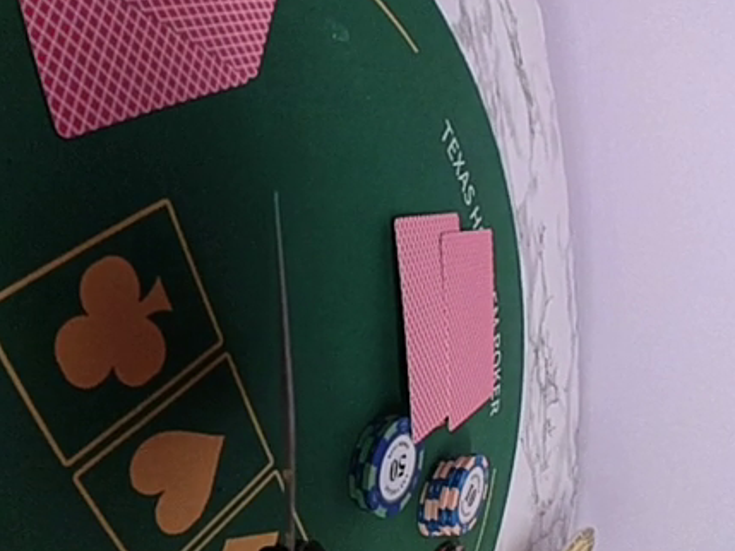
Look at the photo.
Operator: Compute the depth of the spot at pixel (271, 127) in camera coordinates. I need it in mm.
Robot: 168
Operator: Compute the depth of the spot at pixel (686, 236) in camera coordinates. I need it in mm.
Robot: 416
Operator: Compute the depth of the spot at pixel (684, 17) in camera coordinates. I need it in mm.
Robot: 351
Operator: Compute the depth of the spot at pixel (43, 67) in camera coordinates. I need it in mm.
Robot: 107
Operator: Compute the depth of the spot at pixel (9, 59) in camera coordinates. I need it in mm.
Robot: 101
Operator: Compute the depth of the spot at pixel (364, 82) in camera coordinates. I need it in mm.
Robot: 206
